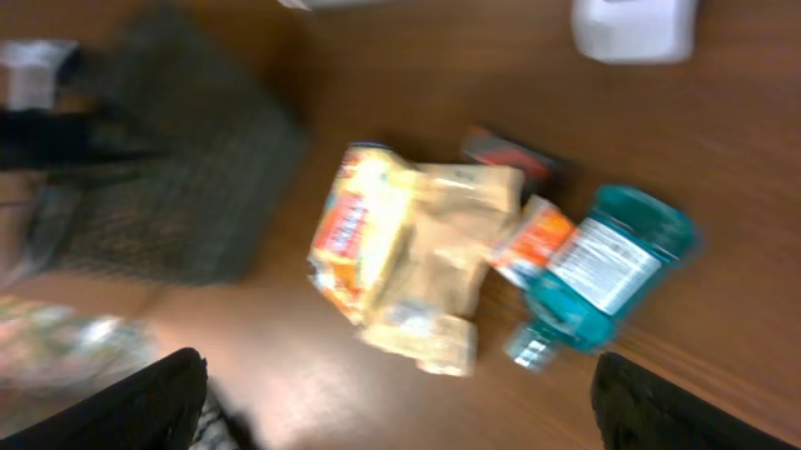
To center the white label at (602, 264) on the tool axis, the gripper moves 16.5 cm to the right and 9.5 cm down.
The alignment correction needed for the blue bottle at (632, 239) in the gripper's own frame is 18.5 cm to the right and 7.3 cm down.
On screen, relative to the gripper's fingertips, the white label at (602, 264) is higher.
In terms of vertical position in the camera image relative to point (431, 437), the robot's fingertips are further up.
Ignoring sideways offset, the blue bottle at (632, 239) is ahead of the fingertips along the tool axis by 21.6 cm.
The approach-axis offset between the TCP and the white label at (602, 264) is 21.3 cm.
